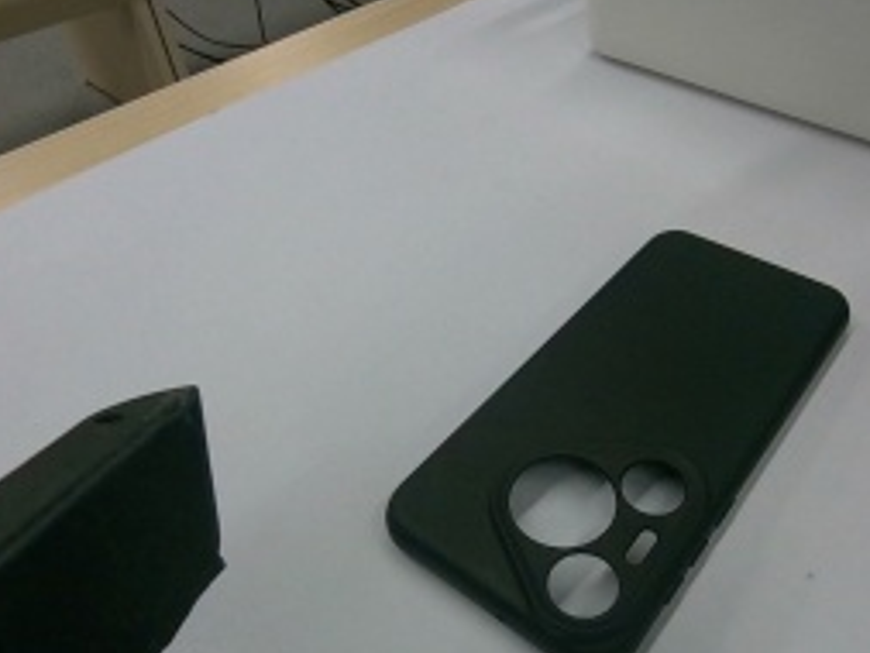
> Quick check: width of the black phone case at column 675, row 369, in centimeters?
About 7.7 centimetres.
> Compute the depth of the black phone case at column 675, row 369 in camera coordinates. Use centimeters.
Estimated at 24.4 centimetres.
